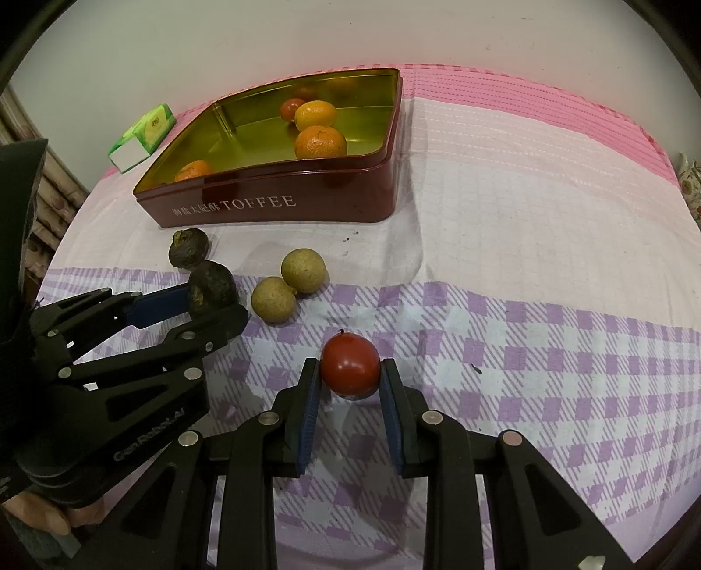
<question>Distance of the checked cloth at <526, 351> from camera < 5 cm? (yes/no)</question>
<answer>no</answer>
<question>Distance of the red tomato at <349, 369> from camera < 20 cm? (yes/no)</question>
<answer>yes</answer>
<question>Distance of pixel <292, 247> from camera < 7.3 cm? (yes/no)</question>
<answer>no</answer>
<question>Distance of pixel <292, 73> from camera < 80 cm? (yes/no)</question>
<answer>yes</answer>
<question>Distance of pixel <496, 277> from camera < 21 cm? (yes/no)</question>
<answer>yes</answer>
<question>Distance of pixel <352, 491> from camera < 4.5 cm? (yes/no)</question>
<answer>no</answer>
